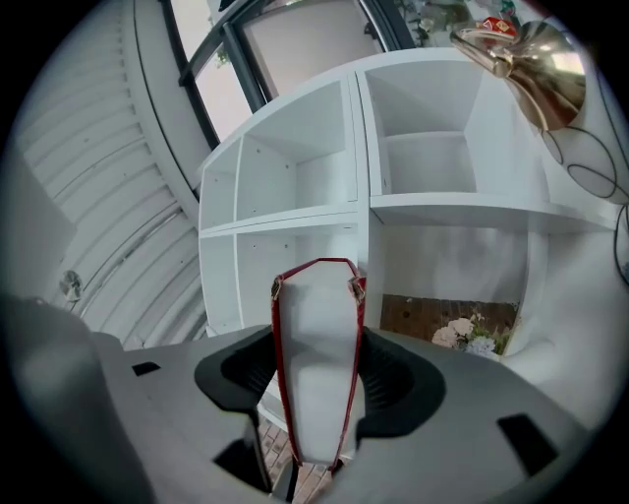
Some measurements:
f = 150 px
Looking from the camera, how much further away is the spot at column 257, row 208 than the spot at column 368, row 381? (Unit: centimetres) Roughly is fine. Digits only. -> 35
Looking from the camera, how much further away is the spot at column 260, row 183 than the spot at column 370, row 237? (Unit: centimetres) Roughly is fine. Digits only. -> 22
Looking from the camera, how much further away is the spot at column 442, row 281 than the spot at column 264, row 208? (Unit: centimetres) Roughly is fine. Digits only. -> 26
